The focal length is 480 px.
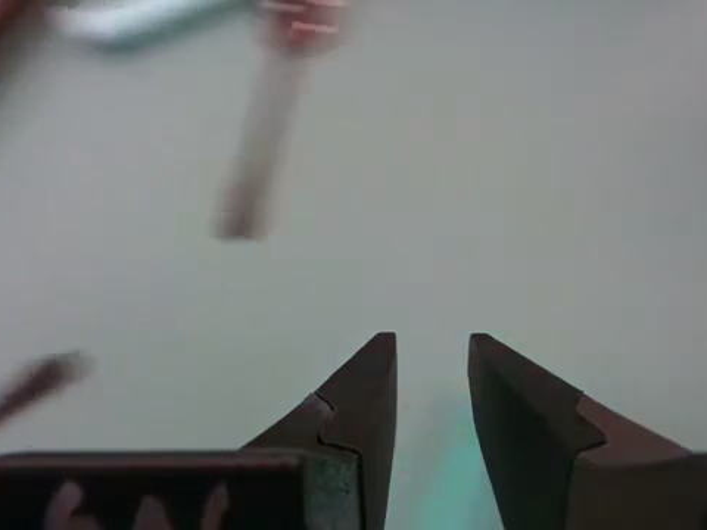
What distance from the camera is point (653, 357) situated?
28.2 centimetres

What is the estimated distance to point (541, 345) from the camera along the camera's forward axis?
27.5cm

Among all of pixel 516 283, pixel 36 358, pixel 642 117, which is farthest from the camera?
pixel 642 117

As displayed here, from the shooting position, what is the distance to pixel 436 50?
0.30 m

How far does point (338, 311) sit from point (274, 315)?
0.03 meters

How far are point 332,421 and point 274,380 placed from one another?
0.20m

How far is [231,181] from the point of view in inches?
10.75

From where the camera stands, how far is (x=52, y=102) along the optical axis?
270 mm

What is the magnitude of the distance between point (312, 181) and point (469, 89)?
0.388ft

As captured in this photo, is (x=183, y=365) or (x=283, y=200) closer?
(x=183, y=365)

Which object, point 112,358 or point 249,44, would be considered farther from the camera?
point 249,44

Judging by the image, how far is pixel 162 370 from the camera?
0.826 feet

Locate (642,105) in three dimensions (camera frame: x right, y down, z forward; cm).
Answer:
(19.9, -11.0, 31.3)

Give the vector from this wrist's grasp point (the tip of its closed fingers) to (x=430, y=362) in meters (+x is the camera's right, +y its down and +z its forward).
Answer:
(0.025, 0.035, 0.158)

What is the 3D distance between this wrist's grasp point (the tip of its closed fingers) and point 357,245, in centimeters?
17.0

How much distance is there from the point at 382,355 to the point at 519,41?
0.29 m

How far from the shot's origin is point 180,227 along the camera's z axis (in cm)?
26.6

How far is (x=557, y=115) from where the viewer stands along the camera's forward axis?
30.4cm

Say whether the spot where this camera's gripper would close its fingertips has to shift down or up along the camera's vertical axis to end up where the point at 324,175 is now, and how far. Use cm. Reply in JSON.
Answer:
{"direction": "up", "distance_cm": 7.2}

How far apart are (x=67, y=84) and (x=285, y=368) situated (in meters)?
0.20

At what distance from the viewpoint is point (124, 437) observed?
0.24m

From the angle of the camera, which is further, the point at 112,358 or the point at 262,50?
the point at 262,50

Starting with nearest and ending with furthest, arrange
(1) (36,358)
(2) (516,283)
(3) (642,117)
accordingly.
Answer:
(1) (36,358), (2) (516,283), (3) (642,117)

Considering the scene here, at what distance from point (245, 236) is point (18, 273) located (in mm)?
113

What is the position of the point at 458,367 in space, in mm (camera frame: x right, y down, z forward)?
(60, 58, 268)

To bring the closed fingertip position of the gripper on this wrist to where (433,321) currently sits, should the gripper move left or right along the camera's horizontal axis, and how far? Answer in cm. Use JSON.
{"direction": "right", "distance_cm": 2.8}

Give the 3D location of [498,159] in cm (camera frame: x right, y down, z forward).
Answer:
(9.1, -6.6, 29.4)
